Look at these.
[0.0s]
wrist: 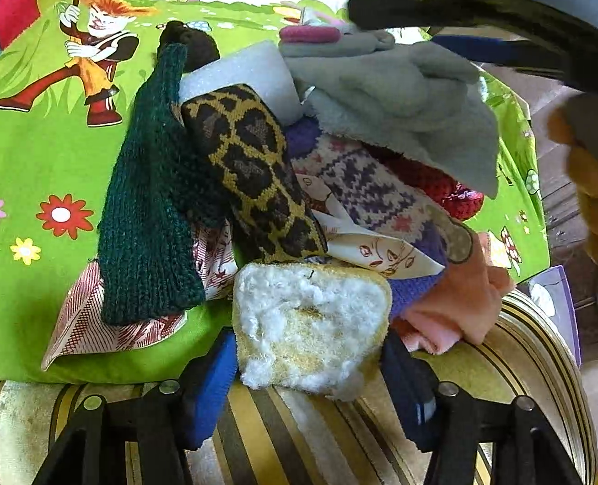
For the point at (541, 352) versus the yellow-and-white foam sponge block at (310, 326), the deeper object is the point at (541, 352).
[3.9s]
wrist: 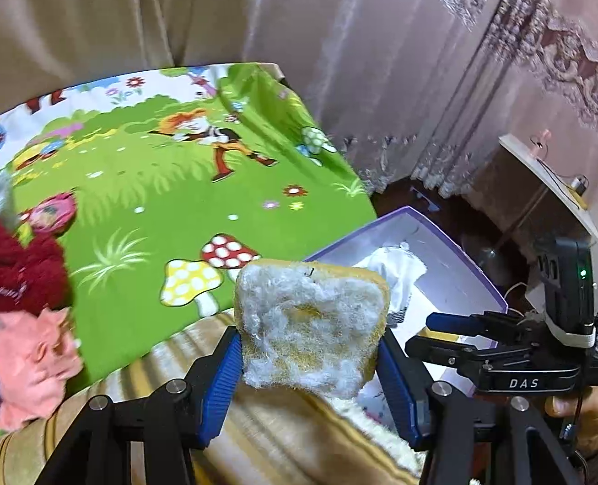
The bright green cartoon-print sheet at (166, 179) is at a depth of 35 cm.
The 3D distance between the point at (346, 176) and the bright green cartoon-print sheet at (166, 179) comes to 28 cm.
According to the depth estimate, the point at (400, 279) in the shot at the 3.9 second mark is 39 cm from the camera.
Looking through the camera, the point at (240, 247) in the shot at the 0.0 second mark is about 12 cm away.
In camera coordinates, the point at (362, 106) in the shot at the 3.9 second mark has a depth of 87 cm.
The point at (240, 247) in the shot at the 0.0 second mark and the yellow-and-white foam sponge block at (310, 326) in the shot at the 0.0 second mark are 4 cm apart.
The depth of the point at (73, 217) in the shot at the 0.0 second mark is 12 cm.
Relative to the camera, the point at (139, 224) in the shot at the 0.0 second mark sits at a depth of 11 cm.
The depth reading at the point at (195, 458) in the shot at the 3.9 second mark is 10 cm.
